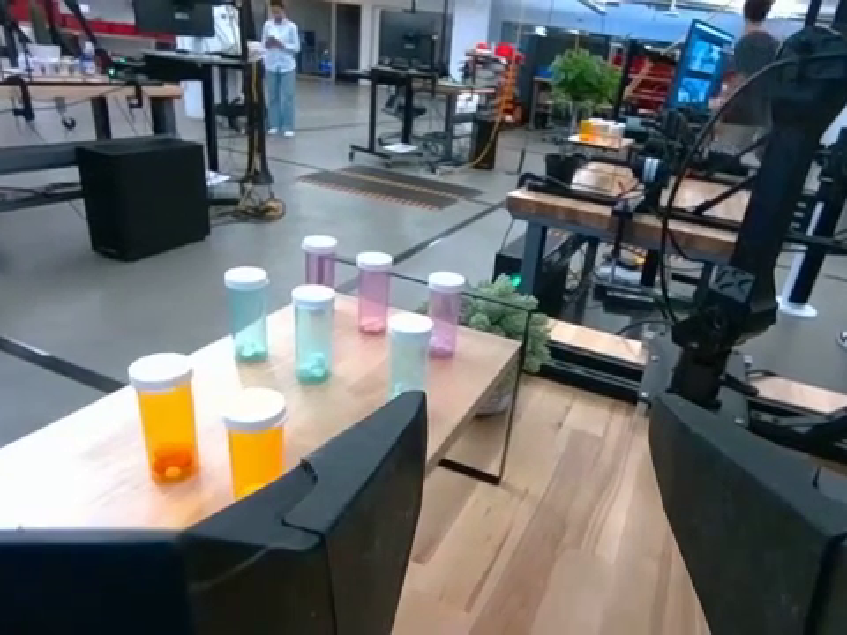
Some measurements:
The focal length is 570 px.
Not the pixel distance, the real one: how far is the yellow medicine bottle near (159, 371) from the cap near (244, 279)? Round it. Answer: ~13cm
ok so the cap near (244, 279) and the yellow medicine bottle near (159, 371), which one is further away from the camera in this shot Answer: the cap
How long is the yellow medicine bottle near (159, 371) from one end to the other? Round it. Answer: ~7cm
